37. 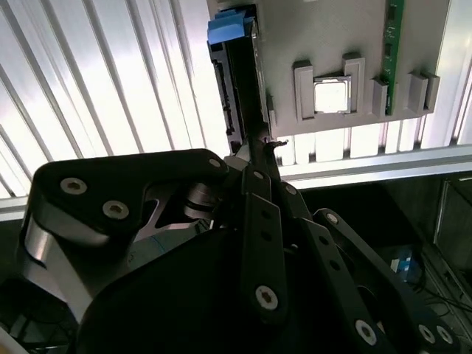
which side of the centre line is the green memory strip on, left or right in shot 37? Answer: right
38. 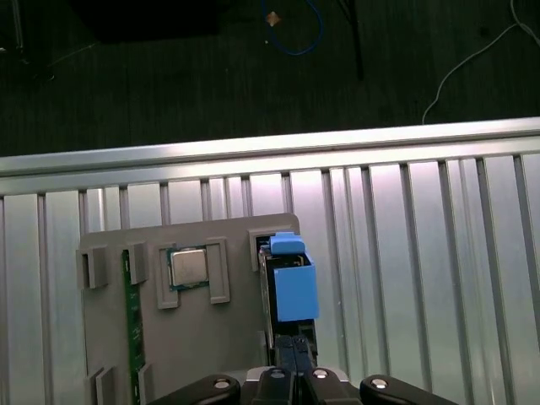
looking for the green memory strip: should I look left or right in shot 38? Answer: left
